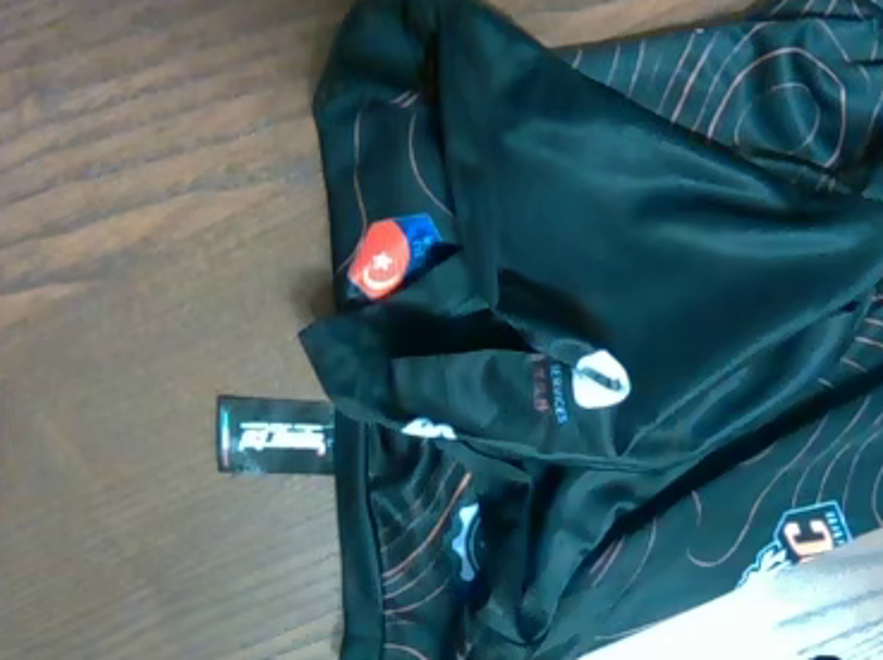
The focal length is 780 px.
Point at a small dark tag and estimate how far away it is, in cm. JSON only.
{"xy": [273, 436], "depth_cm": 31.3}
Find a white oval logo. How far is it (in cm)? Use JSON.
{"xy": [594, 379], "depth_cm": 27.1}
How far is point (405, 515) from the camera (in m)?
0.317
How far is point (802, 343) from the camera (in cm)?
30.4
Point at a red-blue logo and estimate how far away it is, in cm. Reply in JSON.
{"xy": [393, 259], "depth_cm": 28.8}
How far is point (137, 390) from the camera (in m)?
0.306
